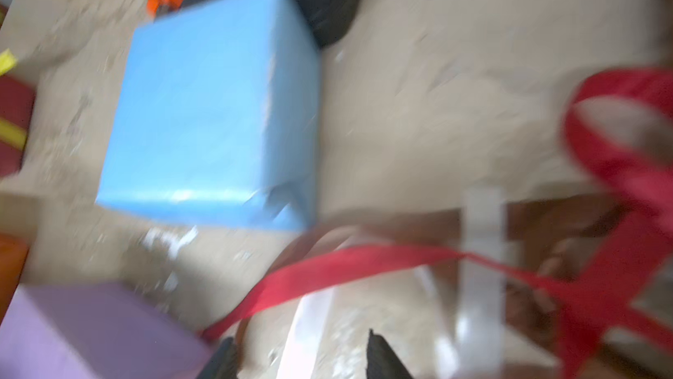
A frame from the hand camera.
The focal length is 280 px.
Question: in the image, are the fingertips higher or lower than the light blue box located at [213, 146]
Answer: Lower.

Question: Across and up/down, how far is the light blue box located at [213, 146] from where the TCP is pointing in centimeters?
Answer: Left 5.1 cm / up 4.0 cm.

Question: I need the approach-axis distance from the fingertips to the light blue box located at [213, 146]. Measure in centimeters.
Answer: 8.9 cm.

